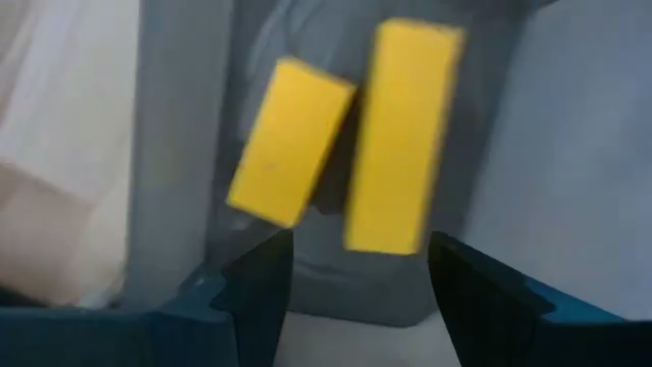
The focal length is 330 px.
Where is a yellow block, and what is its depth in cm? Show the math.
Position in the image: (309, 96)
Endpoints: (260, 216), (318, 70)
Size in the image = sqrt((318 - 260)^2 + (216 - 70)^2) = 157 px
Actual size: about 6.4 cm
Depth = focal length * actual size / size in the image = 330 * 6.4 / 157 = 13.5 cm
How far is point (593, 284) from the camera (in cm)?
18.5
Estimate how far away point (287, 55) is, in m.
0.144
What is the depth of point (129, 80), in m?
0.138
